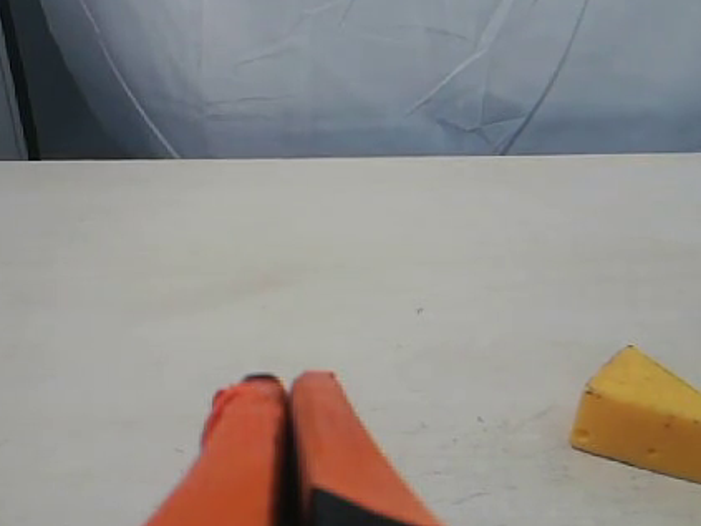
Question: How far does the arm still need to advance before the fingertips are even with the cheese in mm?
Answer: 204

Question: In order to align with the cheese, should the arm translate left or right?
Answer: right

